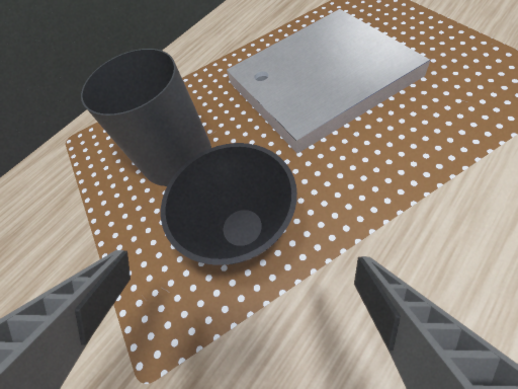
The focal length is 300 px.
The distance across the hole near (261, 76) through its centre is 0.017 m.
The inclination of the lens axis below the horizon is 57°.
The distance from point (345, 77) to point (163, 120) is 0.198 m.
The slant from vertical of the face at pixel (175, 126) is 0°.
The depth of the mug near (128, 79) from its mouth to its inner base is 0.098 m.
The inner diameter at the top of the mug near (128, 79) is 0.078 m.
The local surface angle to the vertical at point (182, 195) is 25°.
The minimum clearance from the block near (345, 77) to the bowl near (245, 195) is 0.054 m.
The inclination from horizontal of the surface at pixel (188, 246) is 65°.
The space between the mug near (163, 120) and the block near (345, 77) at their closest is 0.064 m.
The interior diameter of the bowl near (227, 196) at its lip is 0.097 m.
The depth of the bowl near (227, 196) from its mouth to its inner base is 0.054 m.
